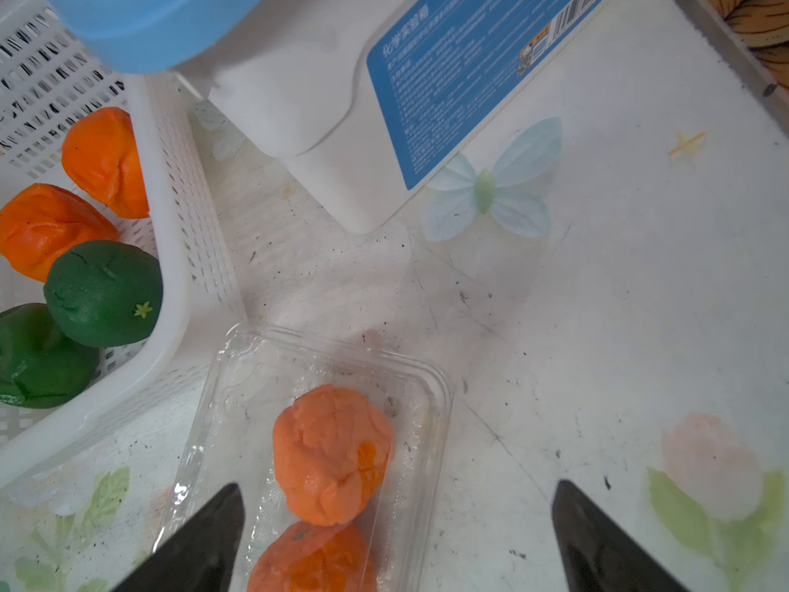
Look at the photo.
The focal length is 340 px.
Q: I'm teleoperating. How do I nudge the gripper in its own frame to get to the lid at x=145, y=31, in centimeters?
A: 6 to the left, 11 up, 4 forward
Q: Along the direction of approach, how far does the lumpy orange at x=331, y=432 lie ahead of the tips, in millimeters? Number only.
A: 59
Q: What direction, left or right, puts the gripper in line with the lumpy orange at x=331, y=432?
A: left
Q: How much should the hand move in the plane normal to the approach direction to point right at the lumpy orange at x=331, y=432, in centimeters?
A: 3 to the left, 4 down
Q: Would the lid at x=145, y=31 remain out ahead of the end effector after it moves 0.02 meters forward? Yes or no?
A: yes
